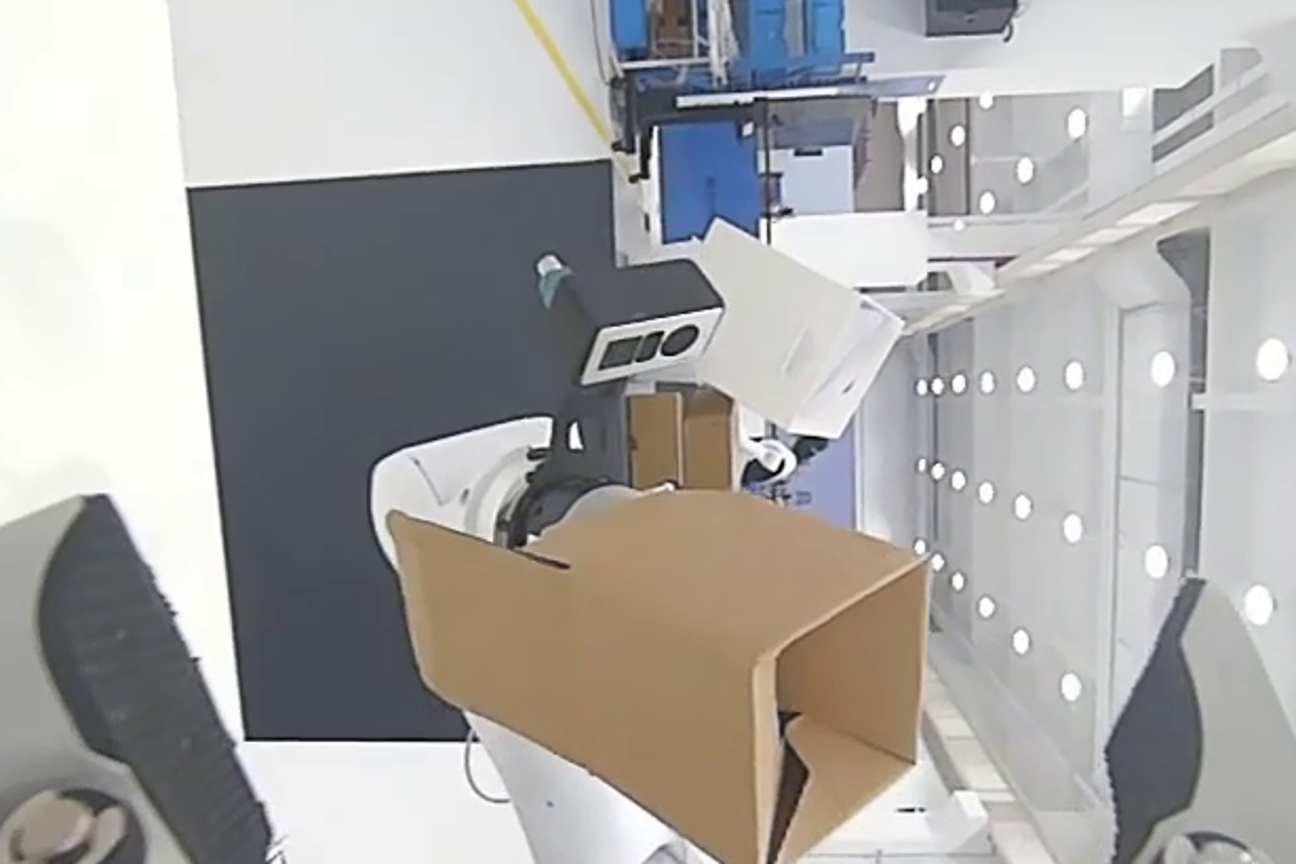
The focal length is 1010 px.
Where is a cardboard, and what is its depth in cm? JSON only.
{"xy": [709, 654], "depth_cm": 26.9}
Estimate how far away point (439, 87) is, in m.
3.268
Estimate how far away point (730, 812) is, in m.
0.284
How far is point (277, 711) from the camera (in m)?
1.391
